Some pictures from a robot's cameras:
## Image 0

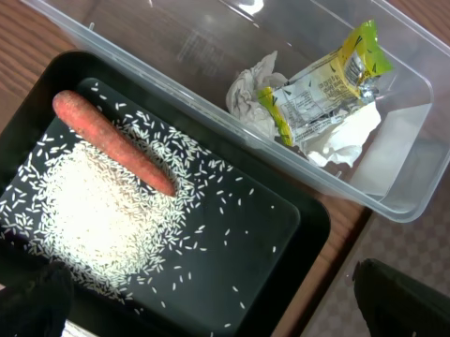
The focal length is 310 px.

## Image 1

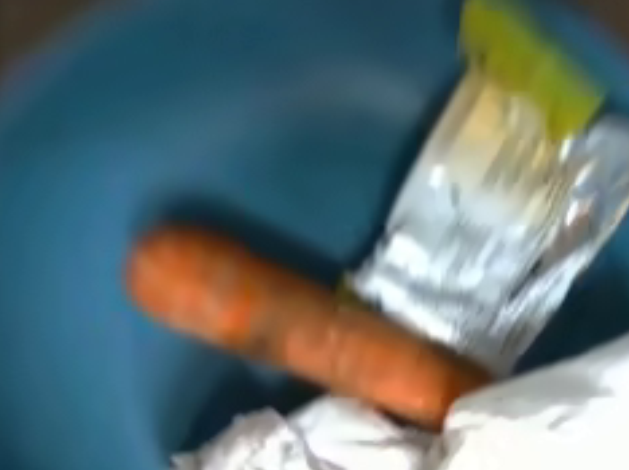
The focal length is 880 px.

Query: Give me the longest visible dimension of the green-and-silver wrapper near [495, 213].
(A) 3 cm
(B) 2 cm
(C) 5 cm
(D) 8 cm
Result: (D)
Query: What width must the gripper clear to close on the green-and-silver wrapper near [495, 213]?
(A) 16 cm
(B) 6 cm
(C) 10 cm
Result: (B)
